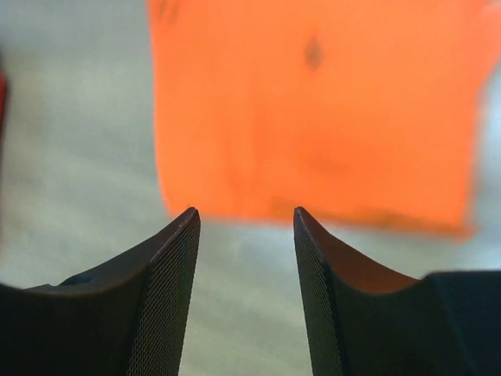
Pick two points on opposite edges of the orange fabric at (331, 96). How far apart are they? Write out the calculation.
Physical span ≈ 23.5 cm
Edge pixels: (156, 96), (478, 96)
Span in the image = 478 − 156 = 322 px
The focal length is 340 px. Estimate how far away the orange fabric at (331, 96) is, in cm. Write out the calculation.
Distance = focal length × physical span ÷ span in the image = 340 × 23.5 ÷ 322 = 24.8 cm
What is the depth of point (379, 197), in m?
0.217
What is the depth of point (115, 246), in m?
0.329
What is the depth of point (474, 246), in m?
0.197
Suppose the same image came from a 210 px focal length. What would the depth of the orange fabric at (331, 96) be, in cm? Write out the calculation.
Distance = focal length × physical span ÷ span in the image = 210 × 23.5 ÷ 322 = 15.3 cm
